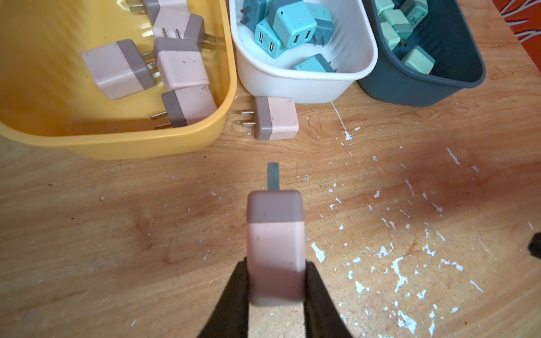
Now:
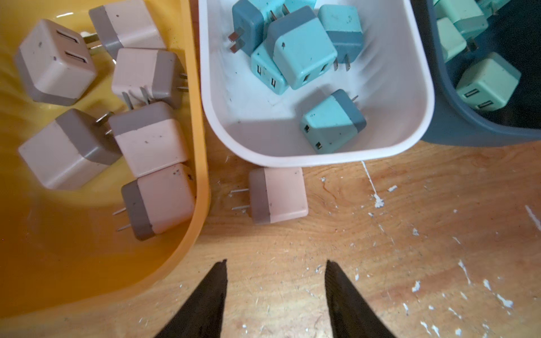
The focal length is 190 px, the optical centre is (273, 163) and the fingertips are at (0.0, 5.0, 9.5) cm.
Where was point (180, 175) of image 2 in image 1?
[206, 89]
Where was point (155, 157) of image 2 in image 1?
[189, 75]
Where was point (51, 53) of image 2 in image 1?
out of view
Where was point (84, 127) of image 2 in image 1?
[137, 51]
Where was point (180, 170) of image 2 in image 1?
[206, 87]
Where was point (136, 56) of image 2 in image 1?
[174, 13]
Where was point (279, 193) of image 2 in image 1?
[278, 111]
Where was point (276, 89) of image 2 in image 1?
[273, 52]
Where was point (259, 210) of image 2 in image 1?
[263, 122]
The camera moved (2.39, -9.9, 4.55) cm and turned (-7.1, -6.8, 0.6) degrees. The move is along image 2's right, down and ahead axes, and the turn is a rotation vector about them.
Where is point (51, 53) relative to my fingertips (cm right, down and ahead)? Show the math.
Same point in image 1: out of view, so can't triangulate
Depth by eye ≈ 13.5 cm
Right of the camera ≈ -15.9 cm
Down from the camera ≈ -7.3 cm
Offset = (right, down, depth) − fingertips = (-15.9, -7.3, 13.5) − (0.0, 5.0, 9.5) = (-15.9, -12.3, 4.0) cm
Would closing now pinch that exact spot? no
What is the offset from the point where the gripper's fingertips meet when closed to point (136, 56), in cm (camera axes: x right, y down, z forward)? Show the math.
Same point in image 1: (174, 13)
Lens distortion: small, but non-square pixels can throw off triangulation
Depth by eye ≈ 15.6 cm
Right of the camera ≈ -11.3 cm
Down from the camera ≈ -8.3 cm
Offset = (right, down, depth) − fingertips = (-11.3, -8.3, 15.6) − (0.0, 5.0, 9.5) = (-11.3, -13.3, 6.1) cm
Would closing now pinch that exact spot? no
